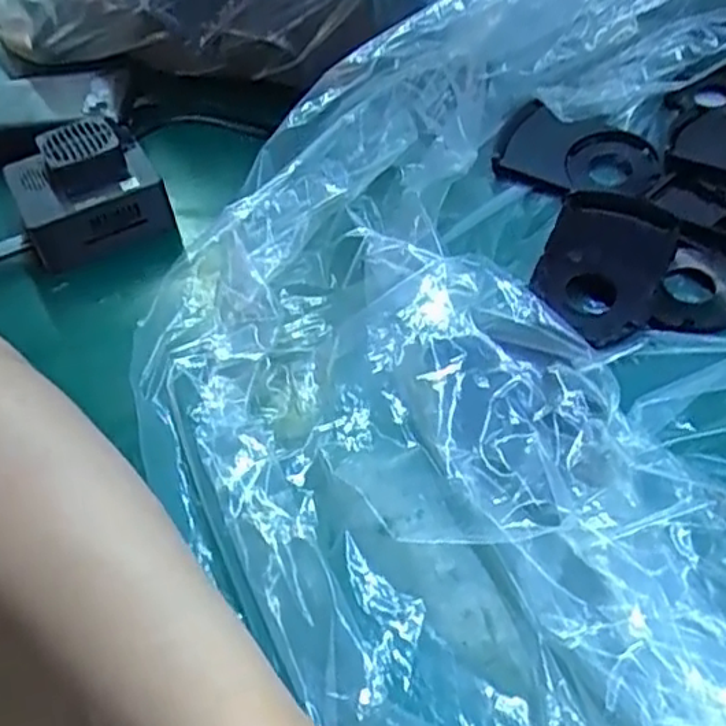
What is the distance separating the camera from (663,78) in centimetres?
43.9

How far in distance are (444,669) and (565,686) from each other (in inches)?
1.59

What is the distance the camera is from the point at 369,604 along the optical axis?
268 mm

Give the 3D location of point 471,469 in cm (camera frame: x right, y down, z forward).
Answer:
(4.3, 4.2, 30.4)

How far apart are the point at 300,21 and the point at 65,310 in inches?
9.33

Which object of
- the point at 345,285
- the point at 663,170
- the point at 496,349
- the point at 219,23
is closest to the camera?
the point at 496,349

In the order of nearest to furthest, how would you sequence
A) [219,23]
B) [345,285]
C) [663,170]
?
[345,285] → [663,170] → [219,23]

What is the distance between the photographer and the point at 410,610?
10.57 inches

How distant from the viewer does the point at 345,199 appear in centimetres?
41.5

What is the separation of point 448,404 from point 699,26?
295 millimetres

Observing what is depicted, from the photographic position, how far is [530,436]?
307 millimetres

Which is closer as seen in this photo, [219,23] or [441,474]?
[441,474]

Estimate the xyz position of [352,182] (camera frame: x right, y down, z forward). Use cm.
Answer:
(-0.6, -9.9, 42.4)

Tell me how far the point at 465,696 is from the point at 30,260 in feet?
1.070

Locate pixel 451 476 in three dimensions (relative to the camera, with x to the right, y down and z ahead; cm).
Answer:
(3.5, 4.4, 30.3)

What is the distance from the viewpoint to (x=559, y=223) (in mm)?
395

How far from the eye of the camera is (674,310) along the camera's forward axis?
14.24 inches

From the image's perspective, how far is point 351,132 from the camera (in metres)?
0.420

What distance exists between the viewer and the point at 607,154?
0.449 m

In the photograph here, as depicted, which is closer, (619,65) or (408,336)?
(408,336)

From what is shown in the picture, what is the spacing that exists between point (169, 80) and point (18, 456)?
38.4cm

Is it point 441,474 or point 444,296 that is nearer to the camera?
point 441,474

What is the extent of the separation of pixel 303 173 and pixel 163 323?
0.349 feet
